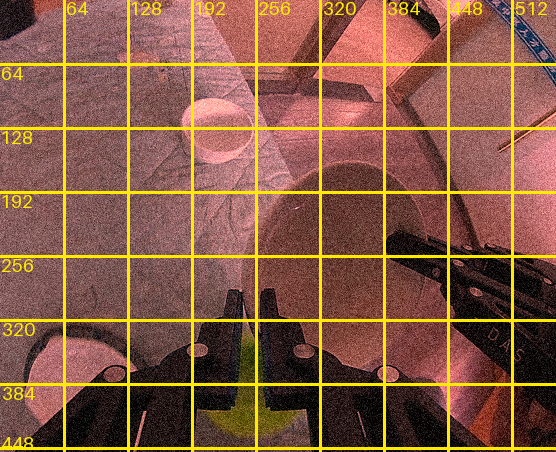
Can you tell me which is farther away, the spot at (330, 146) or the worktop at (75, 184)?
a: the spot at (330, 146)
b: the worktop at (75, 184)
a
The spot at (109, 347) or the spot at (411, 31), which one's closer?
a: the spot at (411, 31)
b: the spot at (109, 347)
b
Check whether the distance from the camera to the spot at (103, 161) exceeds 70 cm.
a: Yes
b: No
b
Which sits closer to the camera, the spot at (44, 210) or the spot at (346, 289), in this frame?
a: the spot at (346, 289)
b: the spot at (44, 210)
a
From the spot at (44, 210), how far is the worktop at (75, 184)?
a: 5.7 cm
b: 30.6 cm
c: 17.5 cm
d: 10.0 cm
a
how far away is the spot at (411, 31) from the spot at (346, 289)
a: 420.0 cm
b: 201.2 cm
a
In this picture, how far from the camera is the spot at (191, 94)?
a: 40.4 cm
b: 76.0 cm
a
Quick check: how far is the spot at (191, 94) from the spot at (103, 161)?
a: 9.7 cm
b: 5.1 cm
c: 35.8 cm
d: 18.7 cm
d
